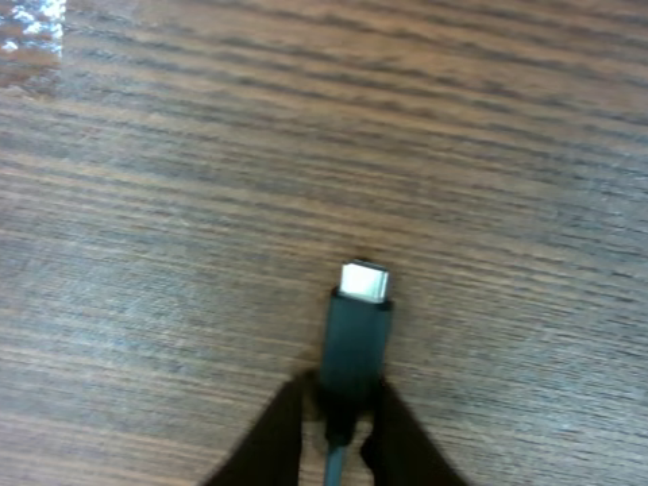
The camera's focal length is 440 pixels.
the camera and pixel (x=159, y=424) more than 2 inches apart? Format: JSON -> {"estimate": true}
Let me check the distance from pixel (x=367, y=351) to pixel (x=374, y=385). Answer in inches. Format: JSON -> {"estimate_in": 0.3}
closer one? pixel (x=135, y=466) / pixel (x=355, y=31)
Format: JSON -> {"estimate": "pixel (x=355, y=31)"}
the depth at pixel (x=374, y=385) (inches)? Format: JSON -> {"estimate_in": 3.4}
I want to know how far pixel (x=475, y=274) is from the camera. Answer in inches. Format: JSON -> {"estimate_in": 3.1}
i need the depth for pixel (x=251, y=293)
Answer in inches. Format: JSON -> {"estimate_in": 3.3}
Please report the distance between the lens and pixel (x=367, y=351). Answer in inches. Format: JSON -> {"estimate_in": 3.2}
